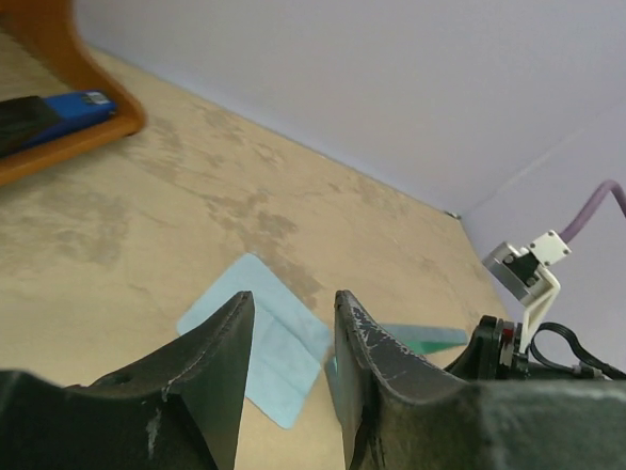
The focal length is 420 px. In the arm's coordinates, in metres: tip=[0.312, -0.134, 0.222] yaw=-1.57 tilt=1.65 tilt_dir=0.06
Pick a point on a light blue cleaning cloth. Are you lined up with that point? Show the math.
Light blue cleaning cloth: at (291, 341)
Going straight down, the gripper lands at: (100, 467)
Offset right in the picture ~ 0.137 m
Offset up in the picture ~ 0.144 m
Picture right, in the arm's axes = (cos(yaw), sin(yaw)) = (cos(-1.57), sin(-1.57)) = (0.001, -1.000)
Picture up, in the arm's axes = (-sin(yaw), cos(yaw)) = (1.000, 0.001)
Move = offset right * picture right + offset up * picture up = 0.137 * (0.001, -1.000) + 0.144 * (1.000, 0.001) = (0.144, -0.137) m
Goal = tip + move = (0.312, -0.134) + (0.144, -0.137) = (0.456, -0.271) m
Length of the move = sqrt(0.144**2 + (-0.137)**2) = 0.199 m
Lined up (within 0.02 m)? 0.199 >= 0.02, so no
